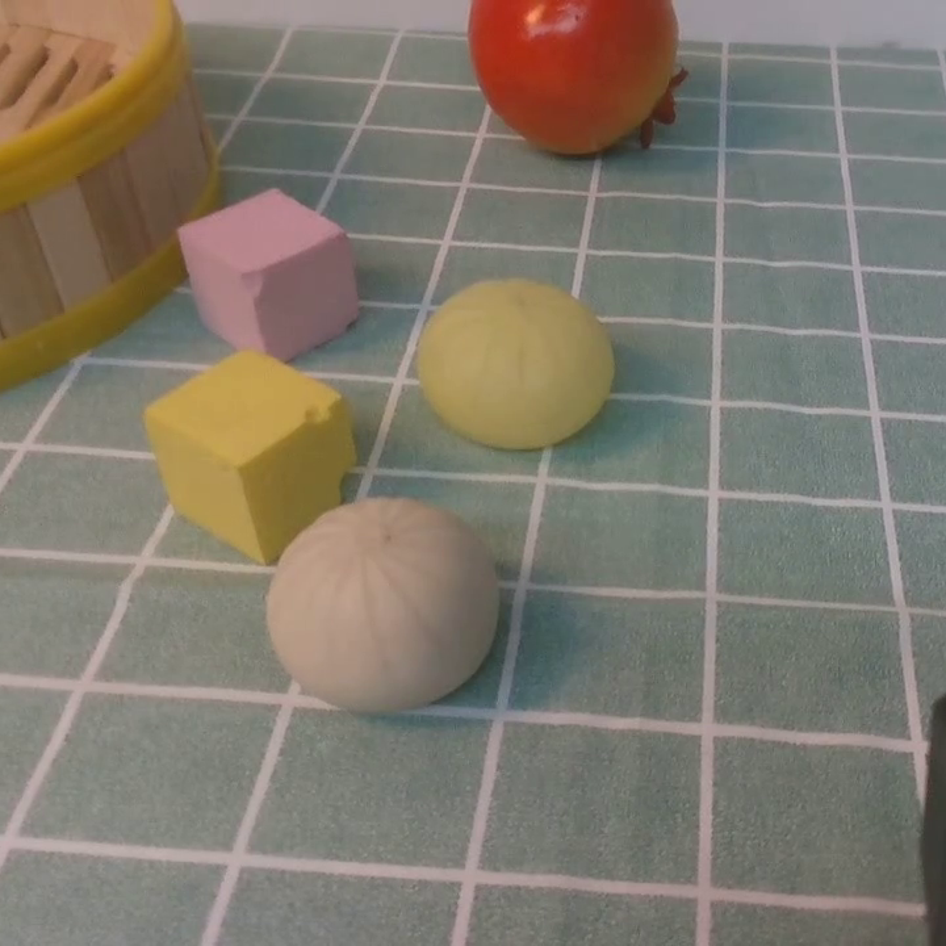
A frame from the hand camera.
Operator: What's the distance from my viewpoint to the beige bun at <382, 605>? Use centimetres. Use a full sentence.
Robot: Seen from the camera, the beige bun at <382, 605> lies at a depth of 25.7 centimetres.
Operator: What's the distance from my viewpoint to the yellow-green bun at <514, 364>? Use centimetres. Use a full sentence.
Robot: Along the camera's viewing axis, the yellow-green bun at <514, 364> is 32.5 centimetres out.
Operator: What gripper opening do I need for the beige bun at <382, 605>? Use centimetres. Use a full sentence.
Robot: The true width of the beige bun at <382, 605> is 5.2 centimetres.
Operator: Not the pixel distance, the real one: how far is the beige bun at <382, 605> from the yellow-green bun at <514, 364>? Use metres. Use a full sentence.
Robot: A straight line from the beige bun at <382, 605> to the yellow-green bun at <514, 364> would be 0.093 metres long.
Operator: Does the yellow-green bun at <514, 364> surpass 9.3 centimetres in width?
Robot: No.
